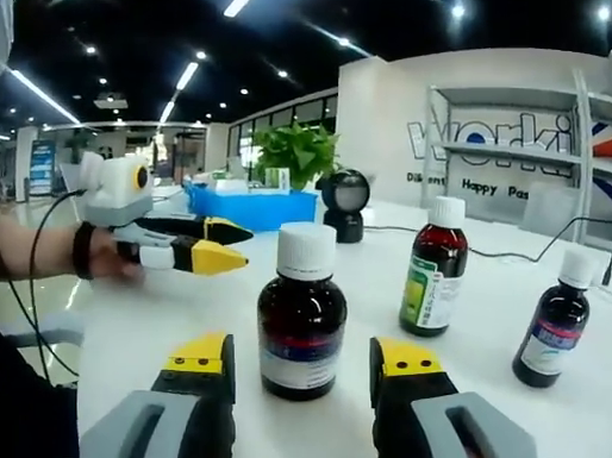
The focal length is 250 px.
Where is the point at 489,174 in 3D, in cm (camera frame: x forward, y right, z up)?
(200.1, 184.8, 53.0)

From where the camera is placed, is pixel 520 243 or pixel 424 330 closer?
pixel 424 330

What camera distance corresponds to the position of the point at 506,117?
1.735m

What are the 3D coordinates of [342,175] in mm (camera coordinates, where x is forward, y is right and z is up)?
(458, 67, 99)

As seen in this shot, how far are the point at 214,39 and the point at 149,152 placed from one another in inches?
147.47

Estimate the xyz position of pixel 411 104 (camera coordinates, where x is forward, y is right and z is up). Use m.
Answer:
(2.603, 1.280, 1.510)

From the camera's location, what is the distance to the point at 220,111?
563.6 cm

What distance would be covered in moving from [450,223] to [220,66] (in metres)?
4.589

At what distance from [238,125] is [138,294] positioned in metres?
6.779

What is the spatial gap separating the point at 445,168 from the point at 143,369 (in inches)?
111.74

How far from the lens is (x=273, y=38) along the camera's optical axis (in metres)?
2.697

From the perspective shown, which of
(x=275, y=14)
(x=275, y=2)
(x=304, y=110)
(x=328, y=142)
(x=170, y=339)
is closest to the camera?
(x=170, y=339)

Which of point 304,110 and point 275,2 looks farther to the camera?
point 304,110

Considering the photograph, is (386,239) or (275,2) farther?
(275,2)

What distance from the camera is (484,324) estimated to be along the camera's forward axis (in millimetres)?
192

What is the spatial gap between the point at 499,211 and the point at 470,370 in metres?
2.561

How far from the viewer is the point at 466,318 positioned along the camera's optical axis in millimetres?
207

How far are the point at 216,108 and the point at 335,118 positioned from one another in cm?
332.2

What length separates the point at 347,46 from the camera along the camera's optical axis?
8.965 feet

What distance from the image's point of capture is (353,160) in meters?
3.258

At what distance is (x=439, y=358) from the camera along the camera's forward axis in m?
0.157

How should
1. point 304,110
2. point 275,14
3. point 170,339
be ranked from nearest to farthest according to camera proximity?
point 170,339, point 275,14, point 304,110

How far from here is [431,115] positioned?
78.76 inches
